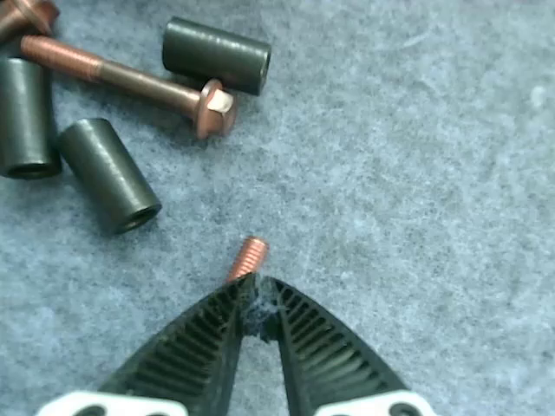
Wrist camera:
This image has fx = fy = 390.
Question: Estimate depth: the bolt.
Answer: 12.9cm

Question: Quick check: width of the sleeve?
Answer: 1.7cm

Question: The sleeve — real length?
Answer: 3.7cm

Question: What's the depth of the sleeve in this frame?
Answer: 11.9cm

